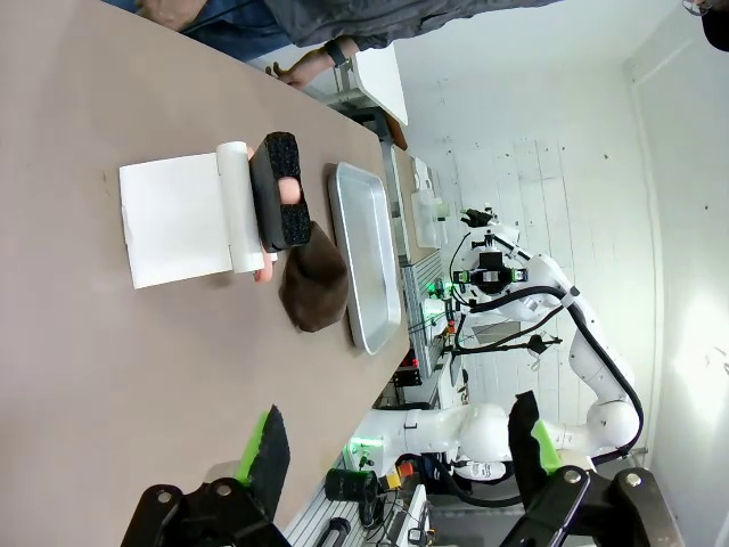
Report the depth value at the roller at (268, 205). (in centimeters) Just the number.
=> 30.1
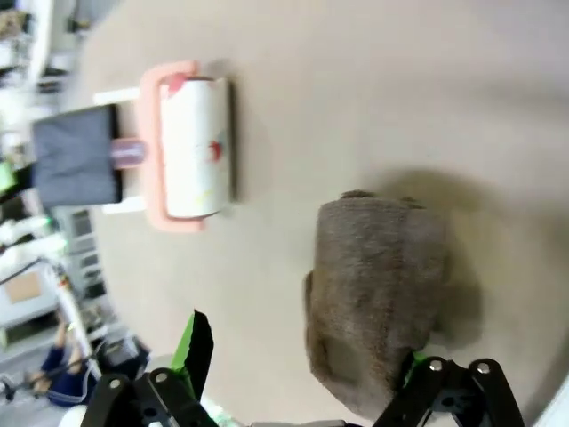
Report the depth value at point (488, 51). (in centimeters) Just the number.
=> 12.8
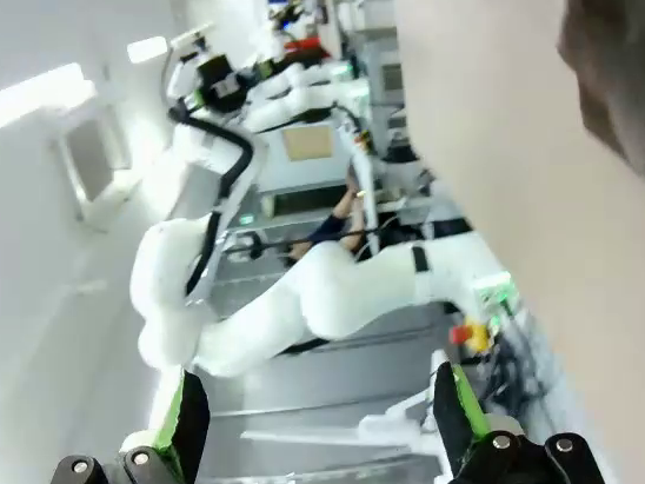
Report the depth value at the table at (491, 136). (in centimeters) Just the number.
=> 43.6
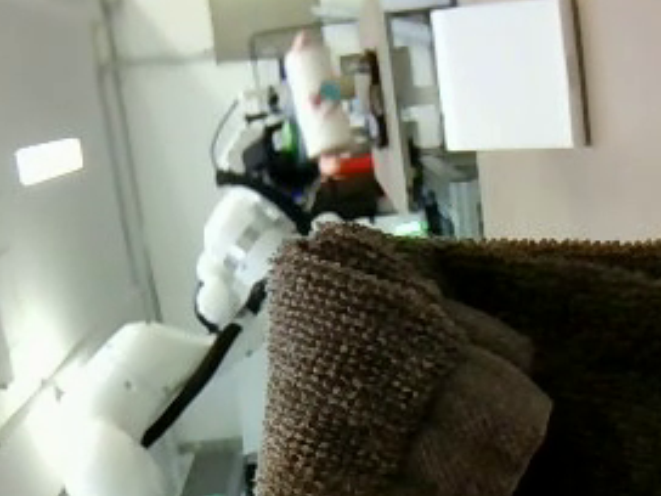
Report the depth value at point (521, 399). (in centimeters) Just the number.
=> 10.6
